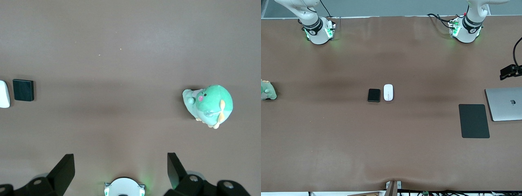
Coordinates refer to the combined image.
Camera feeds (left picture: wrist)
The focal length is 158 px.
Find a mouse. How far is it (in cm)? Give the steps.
Pixel: (3, 94)
Endpoints: (5, 82), (5, 108)
Apparent size = 108 - 82 = 26 px
True size: about 10.7 cm
Depth = focal length * true size / apparent size = 158 * 10.7 / 26 = 65.0 cm
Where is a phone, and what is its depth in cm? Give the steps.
Pixel: (23, 89)
Endpoints: (23, 79), (23, 100)
Apparent size = 100 - 79 = 21 px
True size: about 8.6 cm
Depth = focal length * true size / apparent size = 158 * 8.6 / 21 = 64.7 cm
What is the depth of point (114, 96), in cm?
63.0
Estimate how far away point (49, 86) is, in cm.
62.8
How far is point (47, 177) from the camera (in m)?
0.115
